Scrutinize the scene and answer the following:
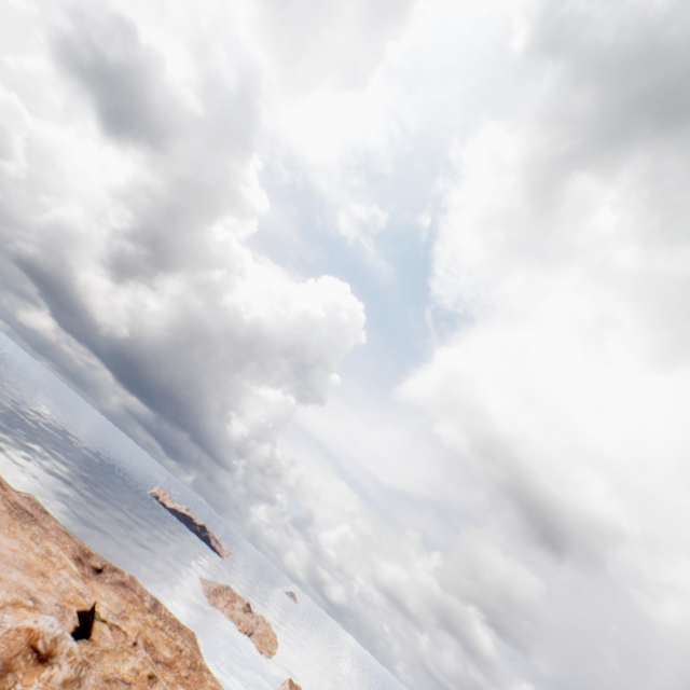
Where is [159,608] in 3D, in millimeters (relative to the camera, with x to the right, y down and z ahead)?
(-22775, 32282, 42250)

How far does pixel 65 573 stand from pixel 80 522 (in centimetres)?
5495

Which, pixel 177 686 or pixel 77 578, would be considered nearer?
pixel 77 578

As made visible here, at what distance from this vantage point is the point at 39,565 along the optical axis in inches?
1020

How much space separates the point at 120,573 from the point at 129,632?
8096mm

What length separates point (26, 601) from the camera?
21688 mm

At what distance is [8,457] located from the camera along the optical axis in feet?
231

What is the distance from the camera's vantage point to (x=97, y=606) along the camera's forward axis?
1299 inches

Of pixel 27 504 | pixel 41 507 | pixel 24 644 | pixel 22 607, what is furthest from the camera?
pixel 41 507

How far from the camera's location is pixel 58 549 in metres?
30.6

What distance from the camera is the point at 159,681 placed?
927 inches

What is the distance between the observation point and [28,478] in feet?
228

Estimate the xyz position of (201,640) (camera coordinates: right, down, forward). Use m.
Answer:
(-27.77, 57.10, 66.56)

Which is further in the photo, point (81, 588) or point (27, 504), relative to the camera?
point (27, 504)

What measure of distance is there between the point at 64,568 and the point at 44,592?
5.78 meters

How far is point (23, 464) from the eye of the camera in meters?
73.6

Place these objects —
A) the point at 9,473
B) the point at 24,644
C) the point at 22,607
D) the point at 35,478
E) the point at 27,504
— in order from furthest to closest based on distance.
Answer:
the point at 35,478 → the point at 9,473 → the point at 27,504 → the point at 22,607 → the point at 24,644

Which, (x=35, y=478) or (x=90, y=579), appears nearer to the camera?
(x=90, y=579)

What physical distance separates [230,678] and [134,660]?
5602 centimetres

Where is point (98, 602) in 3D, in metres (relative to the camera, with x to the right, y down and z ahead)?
(-24.03, 25.08, 33.66)

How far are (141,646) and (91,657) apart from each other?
17.0 metres

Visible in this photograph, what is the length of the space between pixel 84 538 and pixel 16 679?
6307 centimetres

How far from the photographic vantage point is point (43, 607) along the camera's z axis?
2273 centimetres
